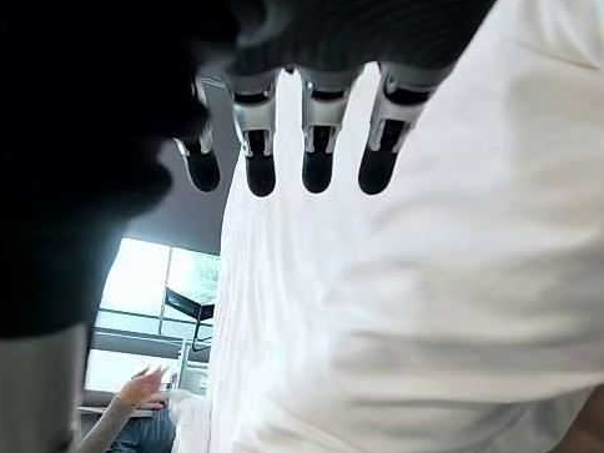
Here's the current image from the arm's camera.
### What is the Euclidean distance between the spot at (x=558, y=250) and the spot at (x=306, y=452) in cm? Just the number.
29.4

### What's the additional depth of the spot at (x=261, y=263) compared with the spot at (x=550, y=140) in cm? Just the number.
47.1

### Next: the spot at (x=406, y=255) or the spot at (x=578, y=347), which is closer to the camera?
spot at (x=578, y=347)

